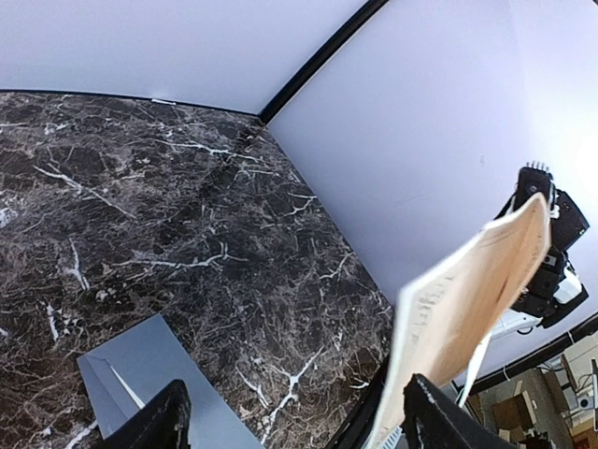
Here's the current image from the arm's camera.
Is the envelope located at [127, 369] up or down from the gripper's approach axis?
Down
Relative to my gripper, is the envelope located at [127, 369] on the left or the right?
Left
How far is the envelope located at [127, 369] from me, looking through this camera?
11.4 inches
